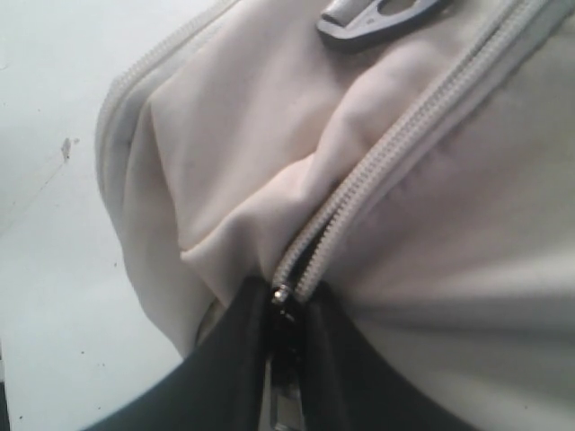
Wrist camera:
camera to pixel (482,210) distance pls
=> approx. 0.129 m
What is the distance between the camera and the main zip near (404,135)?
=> approx. 0.115 m
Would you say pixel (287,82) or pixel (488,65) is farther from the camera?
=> pixel (287,82)
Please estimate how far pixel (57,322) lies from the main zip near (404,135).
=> approx. 0.229 m
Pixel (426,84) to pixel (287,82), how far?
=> approx. 0.045 m
